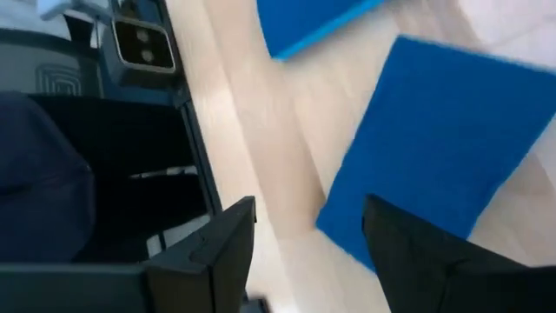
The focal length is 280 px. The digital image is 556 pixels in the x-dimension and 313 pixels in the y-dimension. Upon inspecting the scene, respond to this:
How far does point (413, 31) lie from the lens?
0.420ft

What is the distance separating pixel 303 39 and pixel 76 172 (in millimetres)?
439

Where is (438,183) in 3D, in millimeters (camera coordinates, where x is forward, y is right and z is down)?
(115, 66, 11)

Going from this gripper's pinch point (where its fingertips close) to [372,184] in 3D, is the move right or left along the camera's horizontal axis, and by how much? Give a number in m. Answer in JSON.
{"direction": "right", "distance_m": 0.033}

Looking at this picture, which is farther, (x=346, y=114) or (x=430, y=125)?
(x=346, y=114)

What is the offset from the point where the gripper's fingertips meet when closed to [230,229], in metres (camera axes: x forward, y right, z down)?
(-0.035, -0.023, 0.000)

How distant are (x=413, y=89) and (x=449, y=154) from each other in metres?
0.031

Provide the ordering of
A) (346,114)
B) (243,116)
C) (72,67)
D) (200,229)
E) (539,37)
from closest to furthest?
(200,229) < (539,37) < (346,114) < (243,116) < (72,67)

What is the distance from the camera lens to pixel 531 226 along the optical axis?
0.107 meters

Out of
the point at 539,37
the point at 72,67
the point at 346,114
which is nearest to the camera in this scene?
the point at 539,37

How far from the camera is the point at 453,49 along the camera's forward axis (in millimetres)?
109

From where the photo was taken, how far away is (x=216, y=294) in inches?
2.45

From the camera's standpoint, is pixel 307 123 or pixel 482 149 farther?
pixel 307 123

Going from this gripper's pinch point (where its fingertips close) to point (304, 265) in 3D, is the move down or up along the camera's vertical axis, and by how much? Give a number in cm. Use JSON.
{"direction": "down", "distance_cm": 4.8}

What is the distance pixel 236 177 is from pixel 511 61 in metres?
0.164

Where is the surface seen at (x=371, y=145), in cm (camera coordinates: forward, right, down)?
(13.1, 4.3, -0.6)

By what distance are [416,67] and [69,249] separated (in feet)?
1.630

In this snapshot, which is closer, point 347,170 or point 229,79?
point 347,170

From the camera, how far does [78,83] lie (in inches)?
36.93

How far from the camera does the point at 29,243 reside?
0.367 m

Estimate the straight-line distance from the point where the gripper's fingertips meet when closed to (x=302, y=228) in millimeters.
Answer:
68

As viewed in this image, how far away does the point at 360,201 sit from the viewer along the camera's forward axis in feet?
0.447

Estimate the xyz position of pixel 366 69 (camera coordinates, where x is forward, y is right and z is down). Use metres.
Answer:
(0.143, 0.044, -0.045)

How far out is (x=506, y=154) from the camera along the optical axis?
10.1 centimetres

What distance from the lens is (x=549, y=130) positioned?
0.335 feet

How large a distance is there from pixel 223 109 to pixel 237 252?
5.86 inches
